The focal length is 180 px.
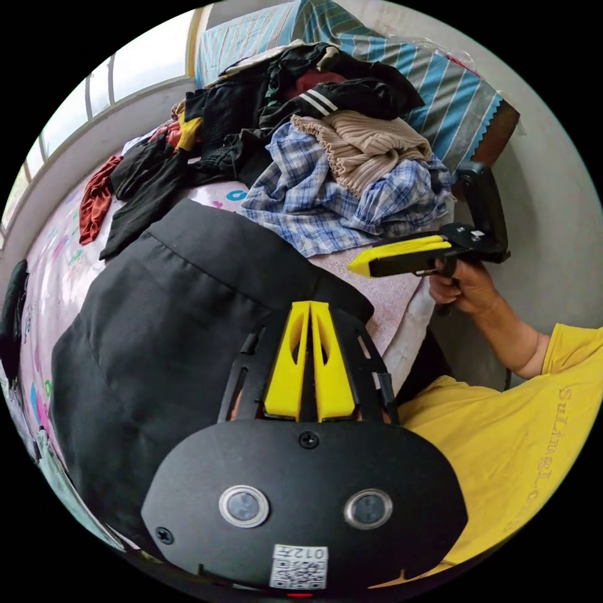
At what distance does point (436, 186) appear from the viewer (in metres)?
0.389

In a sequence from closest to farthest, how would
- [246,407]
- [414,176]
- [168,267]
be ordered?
1. [246,407]
2. [168,267]
3. [414,176]

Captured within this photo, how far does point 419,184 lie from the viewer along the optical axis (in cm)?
29.5

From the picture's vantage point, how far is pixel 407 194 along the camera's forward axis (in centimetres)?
29.1

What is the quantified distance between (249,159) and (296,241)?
1.021ft

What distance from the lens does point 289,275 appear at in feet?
0.829

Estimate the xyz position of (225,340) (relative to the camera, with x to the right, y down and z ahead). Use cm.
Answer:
(-10.2, 4.4, 21.6)

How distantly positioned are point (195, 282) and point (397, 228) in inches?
17.70

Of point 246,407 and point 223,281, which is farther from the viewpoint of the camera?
point 223,281

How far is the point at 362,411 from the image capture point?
0.197ft

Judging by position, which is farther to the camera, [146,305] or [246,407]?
[146,305]

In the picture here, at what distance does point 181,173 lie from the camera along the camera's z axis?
1.193 ft

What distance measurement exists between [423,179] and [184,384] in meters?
0.620

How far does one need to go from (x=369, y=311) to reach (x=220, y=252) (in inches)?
10.07

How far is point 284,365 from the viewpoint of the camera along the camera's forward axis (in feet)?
0.258

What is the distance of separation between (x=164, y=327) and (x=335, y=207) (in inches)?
16.31

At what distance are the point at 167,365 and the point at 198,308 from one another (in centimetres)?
9.1

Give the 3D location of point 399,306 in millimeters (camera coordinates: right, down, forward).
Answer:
(186, -1, 311)

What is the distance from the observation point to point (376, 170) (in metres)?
0.317

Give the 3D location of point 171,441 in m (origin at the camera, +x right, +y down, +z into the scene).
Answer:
(-0.169, 0.172, 0.147)

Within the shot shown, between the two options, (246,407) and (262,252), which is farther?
(262,252)

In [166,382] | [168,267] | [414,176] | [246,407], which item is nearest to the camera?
[246,407]

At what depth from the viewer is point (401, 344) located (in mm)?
288
